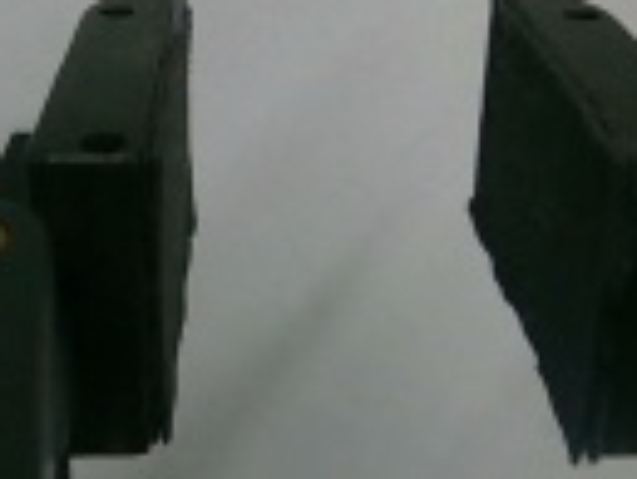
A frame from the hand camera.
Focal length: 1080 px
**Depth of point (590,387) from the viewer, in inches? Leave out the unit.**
3.4

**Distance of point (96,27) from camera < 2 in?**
no

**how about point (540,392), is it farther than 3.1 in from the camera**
yes

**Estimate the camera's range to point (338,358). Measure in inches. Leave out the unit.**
5.7

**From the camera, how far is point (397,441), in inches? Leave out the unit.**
5.6

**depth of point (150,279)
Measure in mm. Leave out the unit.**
82

